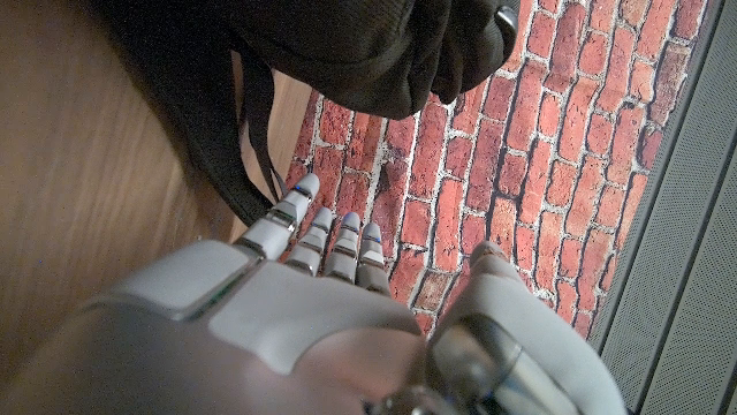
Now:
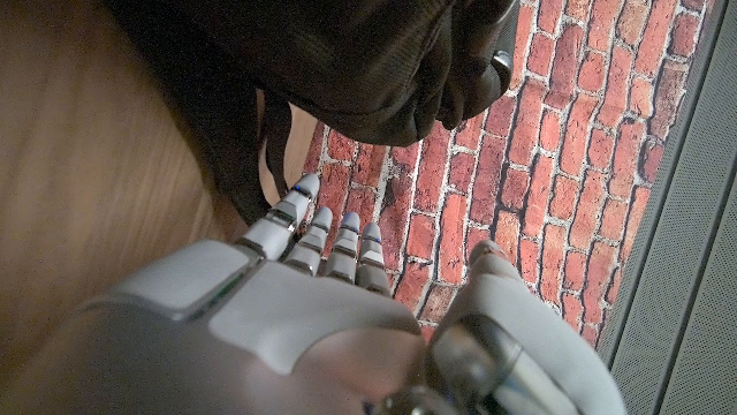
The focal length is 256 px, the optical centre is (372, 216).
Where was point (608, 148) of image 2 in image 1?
[607, 133]
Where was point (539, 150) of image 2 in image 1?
[538, 135]
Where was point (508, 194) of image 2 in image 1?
[505, 180]
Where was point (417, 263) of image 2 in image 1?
[412, 250]
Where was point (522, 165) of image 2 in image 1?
[520, 150]
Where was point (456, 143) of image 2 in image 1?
[453, 127]
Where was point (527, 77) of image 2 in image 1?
[527, 59]
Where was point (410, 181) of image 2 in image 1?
[405, 166]
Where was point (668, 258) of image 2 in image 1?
[660, 247]
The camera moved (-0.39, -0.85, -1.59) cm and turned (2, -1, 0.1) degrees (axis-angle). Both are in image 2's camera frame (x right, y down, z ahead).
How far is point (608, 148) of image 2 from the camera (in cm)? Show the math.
Match in image 1: (607, 133)
Lens distortion: small
Corrected for the turn = (607, 133) rotated by (-2, 1, -0.1) degrees = (613, 141)
Shift in y = 141 - 148 = -7 px, too small to triangulate
Depth ≈ 61.9 cm
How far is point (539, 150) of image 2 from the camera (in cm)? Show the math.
Match in image 1: (538, 135)
Lens distortion: small
Corrected for the turn = (538, 135) rotated by (-2, 1, -0.1) degrees = (543, 144)
Shift in y = 144 - 150 = -6 px, too small to triangulate
Depth ≈ 60.1 cm
